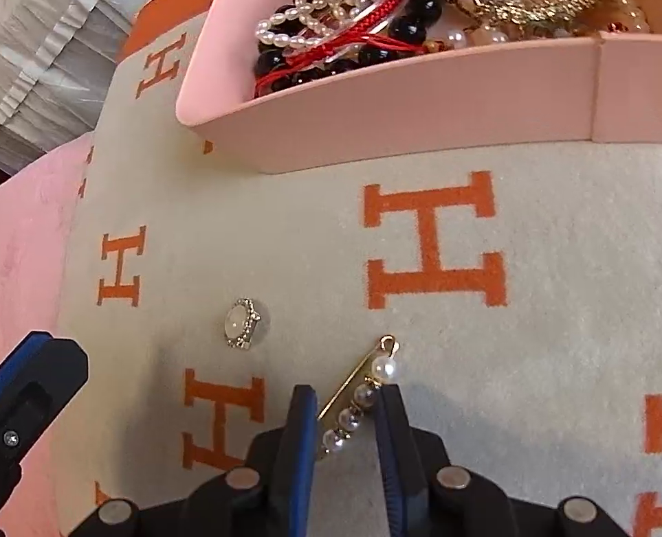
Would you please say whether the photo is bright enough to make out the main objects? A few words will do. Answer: Yes, it is bright enough
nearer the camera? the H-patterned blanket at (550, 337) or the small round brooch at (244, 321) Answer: H-patterned blanket
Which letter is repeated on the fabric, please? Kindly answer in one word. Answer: H
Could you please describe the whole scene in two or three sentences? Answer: A dark gripper with blue inner pads is positioned around a gold-toned pin decorated with pearl-like beads, lying on a pale fabric with orange letters. A small ornament with a white centre and a sparkly rim lies nearby. At the top, a pink container holds beaded jewelry, including black and white beads and a red cord.
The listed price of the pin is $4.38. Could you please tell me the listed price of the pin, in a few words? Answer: $4.38
